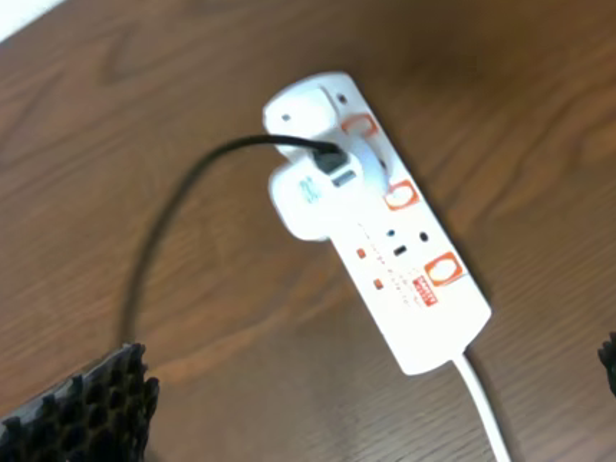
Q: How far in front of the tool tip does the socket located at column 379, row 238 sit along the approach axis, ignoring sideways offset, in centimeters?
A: 18.5 centimeters more.
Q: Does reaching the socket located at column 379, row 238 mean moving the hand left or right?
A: I'd say right.
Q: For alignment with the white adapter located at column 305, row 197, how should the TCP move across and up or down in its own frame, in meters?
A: Go 0.033 meters to the left and 0.040 meters down.
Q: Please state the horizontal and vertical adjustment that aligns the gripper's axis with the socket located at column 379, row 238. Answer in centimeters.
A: Aligning the claw with the socket located at column 379, row 238 in the gripper frame takes 1.1 centimeters to the right and 7.2 centimeters down.
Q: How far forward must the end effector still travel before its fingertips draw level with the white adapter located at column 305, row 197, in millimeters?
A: The white adapter located at column 305, row 197: 177 millimeters.
